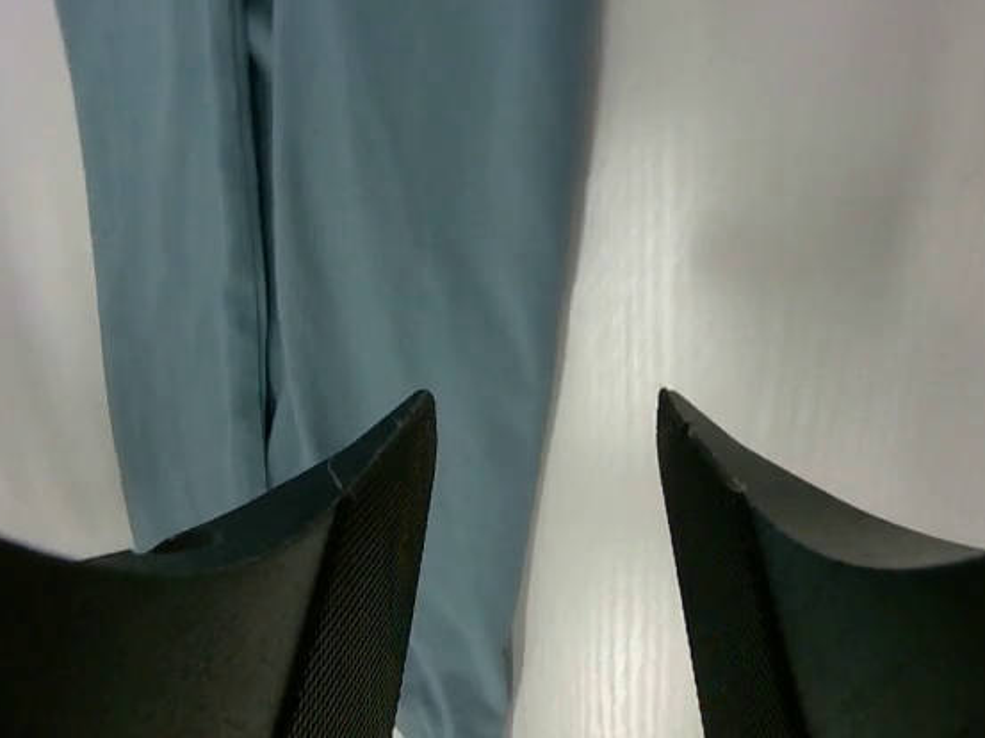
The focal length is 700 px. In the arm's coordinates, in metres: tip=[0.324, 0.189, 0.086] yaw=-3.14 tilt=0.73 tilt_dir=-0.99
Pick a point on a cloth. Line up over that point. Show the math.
Cloth: pixel (332, 77)
Spot straight below the gripper: (656, 318)
Offset right in the picture ≈ -0.116 m
Offset up in the picture ≈ 0.074 m
Picture right, in the arm's axes = (cos(yaw), sin(yaw)) = (cos(-3.14), sin(-3.14)) = (-1.000, -0.002)
Picture up, in the arm's axes = (-sin(yaw), cos(yaw)) = (0.002, -1.000)
Move = offset right * picture right + offset up * picture up = -0.116 * (-1.000, -0.002) + 0.074 * (0.002, -1.000) = (0.116, -0.074) m
New position = tip + move = (0.324, 0.189) + (0.116, -0.074) = (0.440, 0.115) m
Length of the move = sqrt(0.116^2 + (-0.074)^2) = 0.138 m
Lined up before moving (within 0.02 m)? 0.138 >= 0.02, so no
